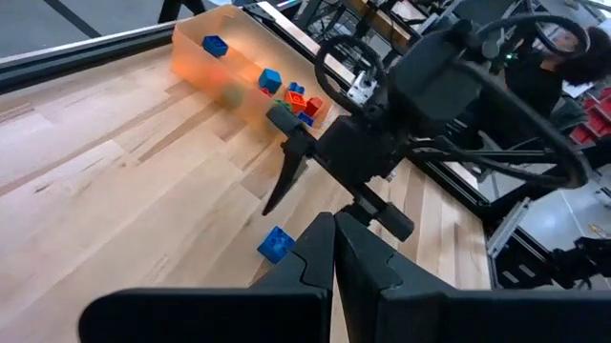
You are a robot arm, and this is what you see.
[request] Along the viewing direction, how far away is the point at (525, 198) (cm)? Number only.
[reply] 66.0
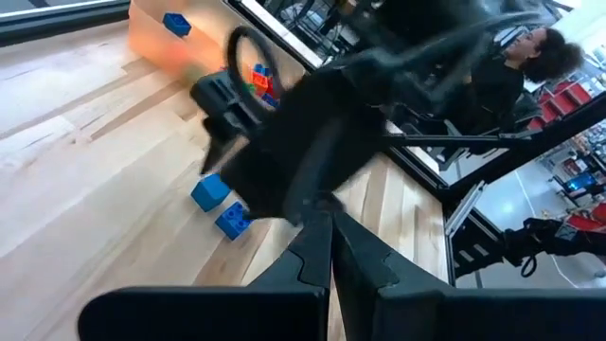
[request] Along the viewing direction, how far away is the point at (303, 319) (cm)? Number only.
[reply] 3.5
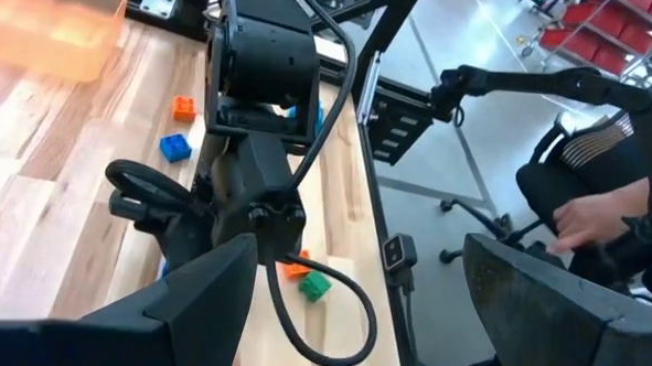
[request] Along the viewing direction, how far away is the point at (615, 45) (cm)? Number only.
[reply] 384.4
